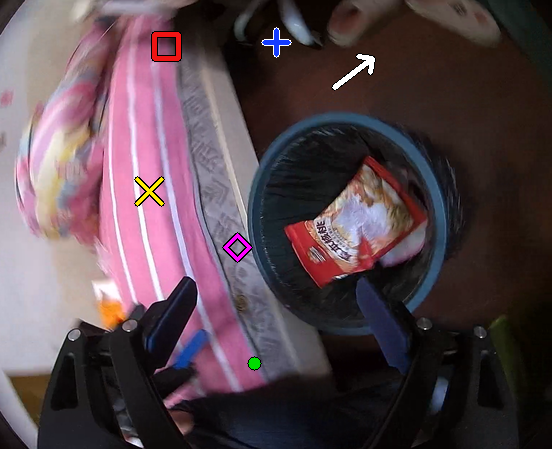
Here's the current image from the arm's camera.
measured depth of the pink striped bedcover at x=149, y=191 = 13.4 inches
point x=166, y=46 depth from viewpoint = 17.1 inches
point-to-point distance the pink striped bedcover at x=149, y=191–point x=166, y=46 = 18.9 inches
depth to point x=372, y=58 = 16.3 inches
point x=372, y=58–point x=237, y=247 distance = 22.6 inches
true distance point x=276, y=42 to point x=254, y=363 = 36.8 inches
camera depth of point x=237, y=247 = 17.0 inches
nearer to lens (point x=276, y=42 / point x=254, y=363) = Point x=254, y=363
